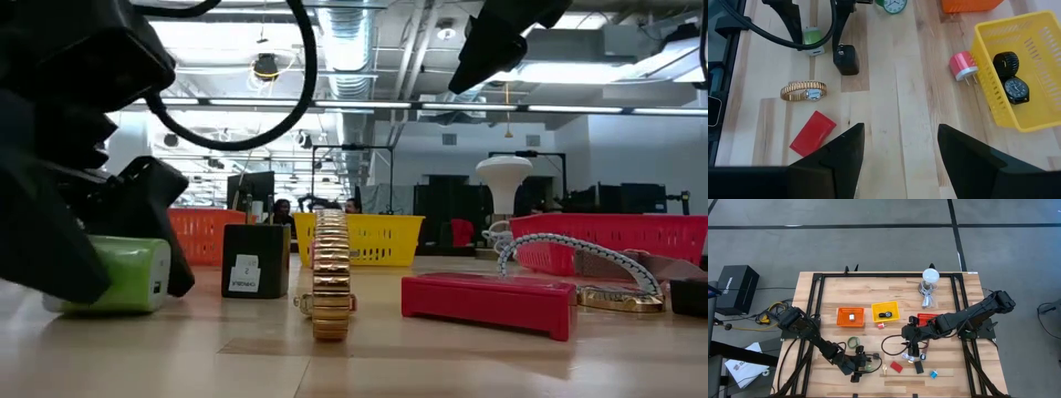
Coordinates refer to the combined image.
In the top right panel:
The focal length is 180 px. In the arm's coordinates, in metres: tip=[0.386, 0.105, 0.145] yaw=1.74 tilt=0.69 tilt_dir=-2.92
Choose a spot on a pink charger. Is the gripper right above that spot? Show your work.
Pink charger: pixel (961, 65)
Going straight down, the gripper lands at: (896, 149)
Error right in the image: about 0.096 m
Error up in the image: about 0.116 m
Image right, in the arm's axes = (cos(yaw), sin(yaw)) = (cos(1.74), sin(1.74)) = (-0.168, 0.986)
Image up, in the arm's axes = (-sin(yaw), cos(yaw)) = (-0.986, -0.168)
Move = error right * image right + error up * image up = 0.096 * (-0.168, 0.986) + 0.116 * (-0.986, -0.168) = (-0.131, 0.075) m
Target = tip + move = (0.386, 0.105) + (-0.131, 0.075) = (0.255, 0.180) m
Distance to move = sqrt((-0.131)^2 + 0.075^2) = 0.151 m
Lined up (within 0.02 m)? 0.151 >= 0.02, so no
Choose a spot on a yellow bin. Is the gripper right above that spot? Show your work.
Yellow bin: pixel (983, 83)
Going straight down, the gripper lands at: (896, 149)
Error right in the image: about 0.131 m
Error up in the image: about 0.093 m
Image right, in the arm's axes = (cos(yaw), sin(yaw)) = (cos(1.74), sin(1.74)) = (-0.168, 0.986)
Image up, in the arm's axes = (-sin(yaw), cos(yaw)) = (-0.986, -0.168)
Move = error right * image right + error up * image up = 0.131 * (-0.168, 0.986) + 0.093 * (-0.986, -0.168) = (-0.114, 0.114) m
Target = tip + move = (0.386, 0.105) + (-0.114, 0.114) = (0.272, 0.219) m
Distance to move = sqrt((-0.114)^2 + 0.114^2) = 0.161 m
Lined up (within 0.02 m)? 0.161 >= 0.02, so no
